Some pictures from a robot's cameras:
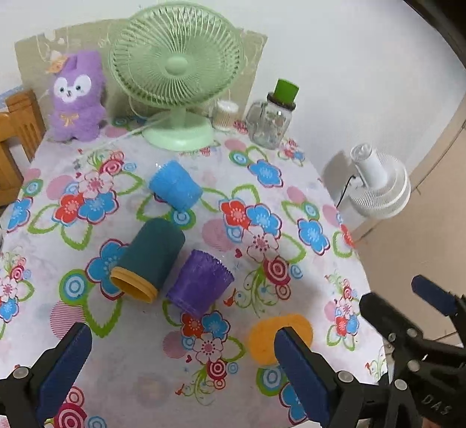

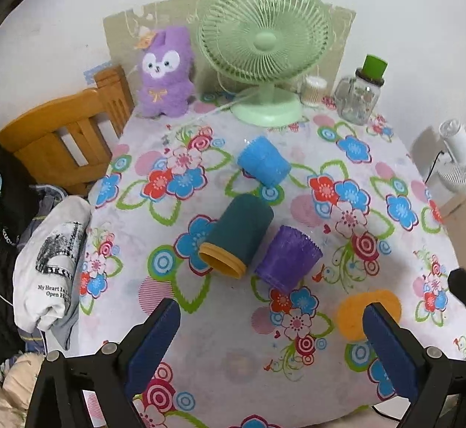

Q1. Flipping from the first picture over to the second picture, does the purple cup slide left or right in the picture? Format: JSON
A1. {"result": "right"}

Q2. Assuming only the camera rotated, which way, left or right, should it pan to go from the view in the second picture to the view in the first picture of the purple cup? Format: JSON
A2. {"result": "right"}

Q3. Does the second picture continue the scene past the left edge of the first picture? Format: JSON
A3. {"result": "yes"}

